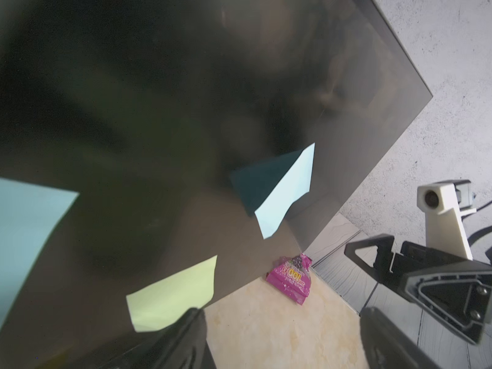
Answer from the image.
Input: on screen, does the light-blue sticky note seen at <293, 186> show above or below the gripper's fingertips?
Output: Above.
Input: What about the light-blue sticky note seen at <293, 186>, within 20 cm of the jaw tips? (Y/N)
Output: Y.
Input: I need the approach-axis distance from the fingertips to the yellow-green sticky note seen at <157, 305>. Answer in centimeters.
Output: 6.3
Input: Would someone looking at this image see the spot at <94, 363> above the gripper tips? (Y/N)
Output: N.
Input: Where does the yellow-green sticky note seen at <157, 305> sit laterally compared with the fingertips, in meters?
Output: left 0.107
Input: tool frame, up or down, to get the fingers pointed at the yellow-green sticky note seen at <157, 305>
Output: down
